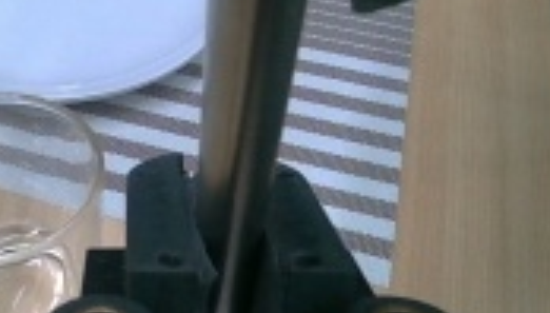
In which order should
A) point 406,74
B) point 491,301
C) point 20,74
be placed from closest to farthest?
point 491,301 < point 20,74 < point 406,74

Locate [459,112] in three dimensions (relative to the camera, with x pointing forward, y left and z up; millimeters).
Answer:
(391, -95, 23)

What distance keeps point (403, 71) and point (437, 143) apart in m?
0.056

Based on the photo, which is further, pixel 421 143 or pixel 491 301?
pixel 421 143

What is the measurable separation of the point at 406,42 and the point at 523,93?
0.226ft

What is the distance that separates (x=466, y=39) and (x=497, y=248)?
0.506 ft

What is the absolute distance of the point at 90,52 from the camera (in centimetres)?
37.4

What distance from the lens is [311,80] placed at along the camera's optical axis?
391 millimetres

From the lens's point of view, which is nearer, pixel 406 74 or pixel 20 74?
pixel 20 74

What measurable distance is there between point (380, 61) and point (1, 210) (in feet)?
0.760

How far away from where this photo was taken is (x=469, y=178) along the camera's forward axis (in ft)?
1.175

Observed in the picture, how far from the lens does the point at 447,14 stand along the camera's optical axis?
0.453 metres

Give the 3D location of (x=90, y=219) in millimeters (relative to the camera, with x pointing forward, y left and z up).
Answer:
(212, 59, -20)

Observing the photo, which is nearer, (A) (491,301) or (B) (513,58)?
(A) (491,301)

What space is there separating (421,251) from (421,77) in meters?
0.122

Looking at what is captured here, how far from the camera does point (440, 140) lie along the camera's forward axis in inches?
14.71

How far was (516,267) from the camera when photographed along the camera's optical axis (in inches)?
12.81

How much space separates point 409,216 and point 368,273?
41 mm

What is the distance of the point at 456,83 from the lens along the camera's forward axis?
1.336ft

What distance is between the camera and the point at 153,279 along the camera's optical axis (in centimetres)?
7.3

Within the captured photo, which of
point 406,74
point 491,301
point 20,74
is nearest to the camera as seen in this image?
point 491,301

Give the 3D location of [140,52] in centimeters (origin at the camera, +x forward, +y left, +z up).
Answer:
(37.8, 7.5, 5.8)

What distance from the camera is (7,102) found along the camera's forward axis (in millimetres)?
231
